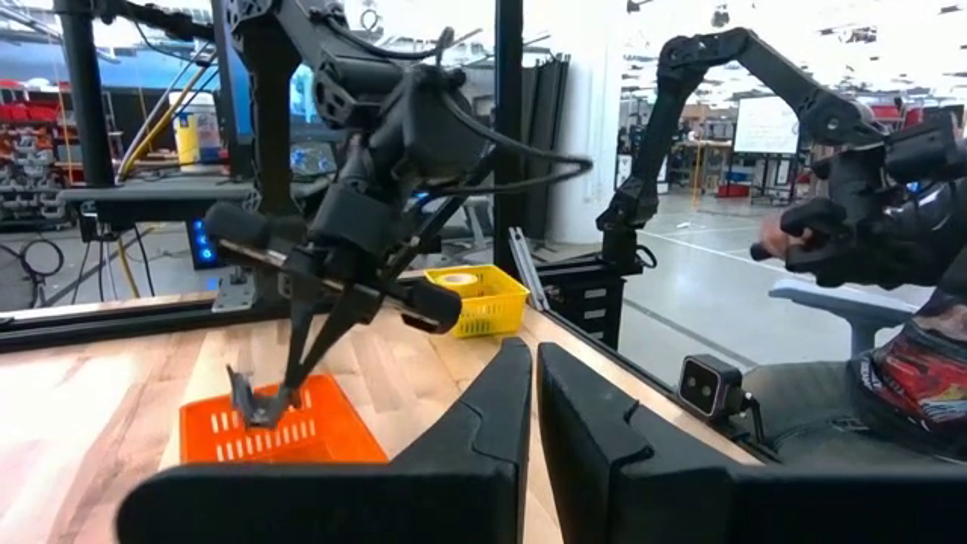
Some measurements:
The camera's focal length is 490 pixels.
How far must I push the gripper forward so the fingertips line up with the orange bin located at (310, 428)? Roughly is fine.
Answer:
235 mm
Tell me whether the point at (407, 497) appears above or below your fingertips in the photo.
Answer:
Below
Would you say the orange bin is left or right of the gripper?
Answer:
Left
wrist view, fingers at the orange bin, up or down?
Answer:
Down
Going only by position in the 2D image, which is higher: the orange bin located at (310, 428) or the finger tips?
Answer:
The finger tips
